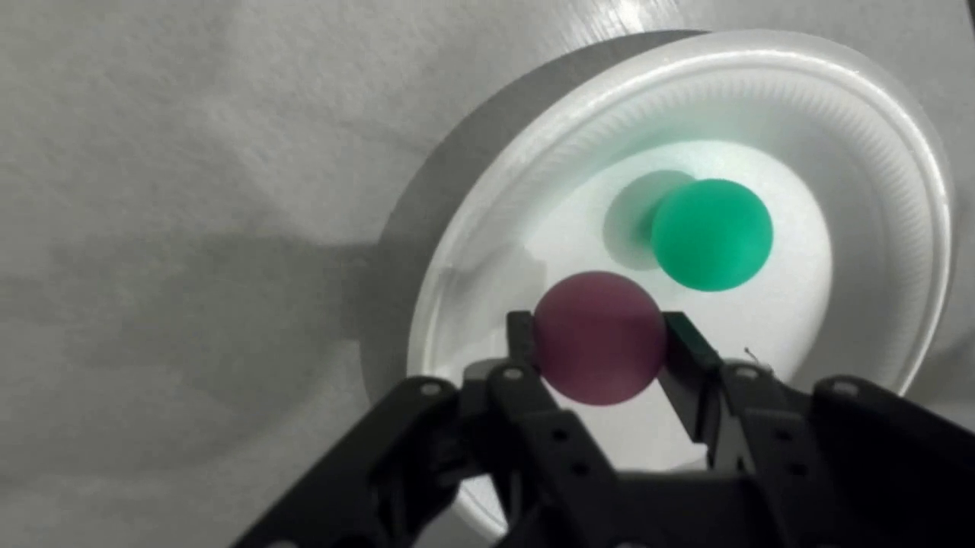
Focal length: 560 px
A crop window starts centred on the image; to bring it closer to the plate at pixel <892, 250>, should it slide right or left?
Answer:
right
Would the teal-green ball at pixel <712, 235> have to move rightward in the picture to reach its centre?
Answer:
no
